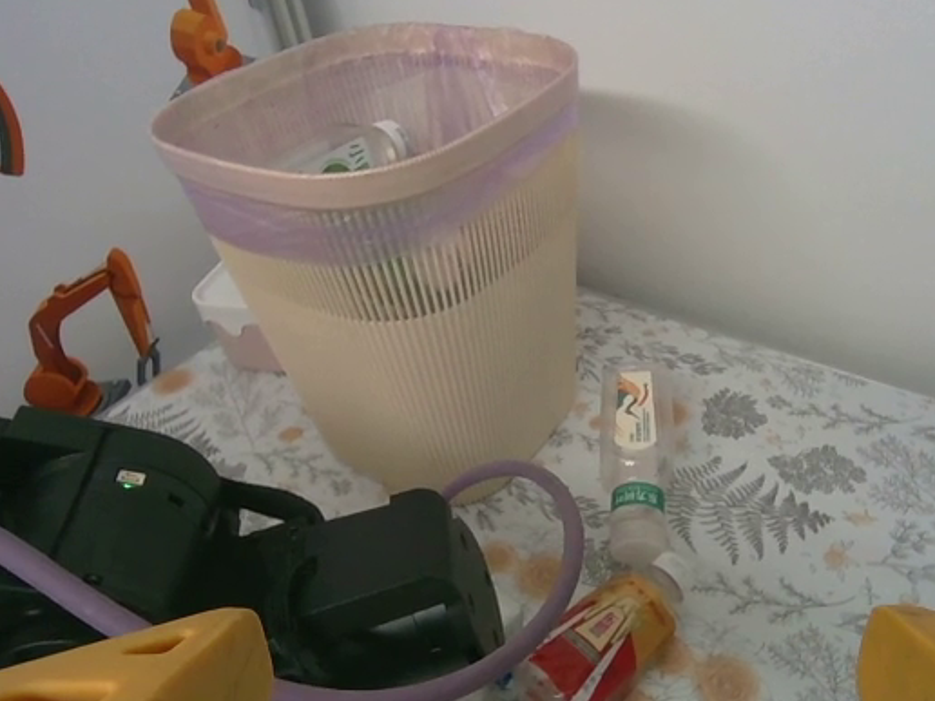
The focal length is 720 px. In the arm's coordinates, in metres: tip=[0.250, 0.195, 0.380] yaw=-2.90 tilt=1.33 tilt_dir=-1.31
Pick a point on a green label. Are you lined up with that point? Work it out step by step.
Green label: at (633, 493)
Spot straight below the gripper: below the image
Error right in the image ≈ 0.026 m
Error up in the image ≈ 0.301 m
Image right, in the arm's axes = (cos(yaw), sin(yaw)) = (cos(-2.90), sin(-2.90)) = (-0.971, -0.239)
Image up, in the arm's axes = (-sin(yaw), cos(yaw)) = (0.239, -0.971)
Move = error right * image right + error up * image up = 0.026 * (-0.971, -0.239) + 0.301 * (0.239, -0.971) = (0.047, -0.298) m
Target = tip + move = (0.250, 0.195) + (0.047, -0.298) = (0.297, -0.103) m
Length of the move = sqrt(0.047^2 + (-0.298)^2) = 0.302 m
Lined up (within 0.02 m)? 0.302 >= 0.02, so no
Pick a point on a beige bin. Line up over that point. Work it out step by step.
Beige bin: at (406, 287)
Spot straight below the gripper: below the image
Error right in the image ≈ -0.104 m
Error up in the image ≈ 0.316 m
Image right, in the arm's axes = (cos(yaw), sin(yaw)) = (cos(-2.90), sin(-2.90)) = (-0.971, -0.239)
Image up, in the arm's axes = (-sin(yaw), cos(yaw)) = (0.239, -0.971)
Move = error right * image right + error up * image up = -0.104 * (-0.971, -0.239) + 0.316 * (0.239, -0.971) = (0.177, -0.282) m
Target = tip + move = (0.250, 0.195) + (0.177, -0.282) = (0.427, -0.087) m
Length of the move = sqrt(0.177^2 + (-0.282)^2) = 0.333 m
Lined up already (within 0.02 m)? 0.333 >= 0.02, so no
